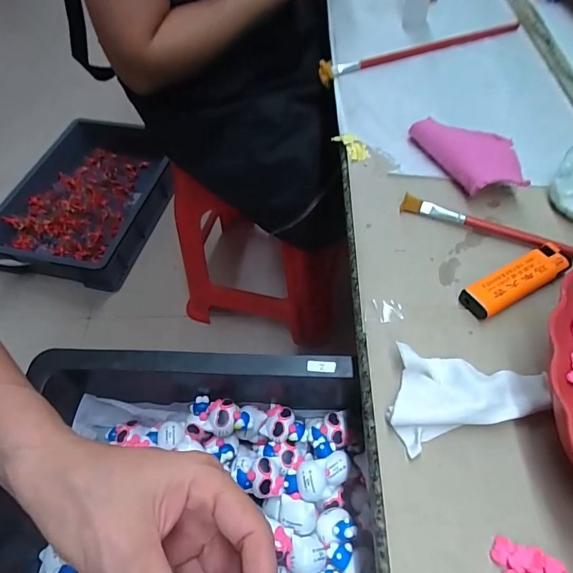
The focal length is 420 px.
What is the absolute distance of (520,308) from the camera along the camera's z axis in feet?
0.92

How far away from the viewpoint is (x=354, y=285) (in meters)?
0.30

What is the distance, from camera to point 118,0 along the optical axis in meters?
0.44

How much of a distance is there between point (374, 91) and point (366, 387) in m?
0.31

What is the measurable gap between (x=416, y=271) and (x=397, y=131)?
0.525 feet

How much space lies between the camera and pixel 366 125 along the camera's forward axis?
0.40 metres

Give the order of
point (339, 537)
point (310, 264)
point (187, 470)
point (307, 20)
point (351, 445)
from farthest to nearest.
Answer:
point (310, 264) → point (307, 20) → point (351, 445) → point (339, 537) → point (187, 470)

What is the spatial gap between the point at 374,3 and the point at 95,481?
2.259ft

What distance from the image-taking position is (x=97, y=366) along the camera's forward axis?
0.30 meters

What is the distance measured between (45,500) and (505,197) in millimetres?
363

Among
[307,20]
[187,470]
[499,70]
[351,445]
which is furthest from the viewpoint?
[307,20]

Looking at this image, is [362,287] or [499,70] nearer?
[362,287]

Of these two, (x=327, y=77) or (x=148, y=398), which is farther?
(x=327, y=77)

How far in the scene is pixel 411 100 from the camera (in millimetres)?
405

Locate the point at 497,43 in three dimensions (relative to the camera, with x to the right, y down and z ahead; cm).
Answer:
(23.9, -27.5, 47.1)

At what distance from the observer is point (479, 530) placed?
21.0 centimetres

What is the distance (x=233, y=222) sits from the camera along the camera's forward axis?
127.9cm

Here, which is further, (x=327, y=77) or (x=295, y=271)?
(x=295, y=271)

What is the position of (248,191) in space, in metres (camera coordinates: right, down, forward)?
(-0.056, -0.141, 0.613)

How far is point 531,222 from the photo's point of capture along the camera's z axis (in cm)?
32.6

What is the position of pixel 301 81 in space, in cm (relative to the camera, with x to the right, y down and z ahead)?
(2.2, -29.9, 60.8)

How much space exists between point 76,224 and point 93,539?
4.042 ft

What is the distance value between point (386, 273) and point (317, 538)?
0.18 meters
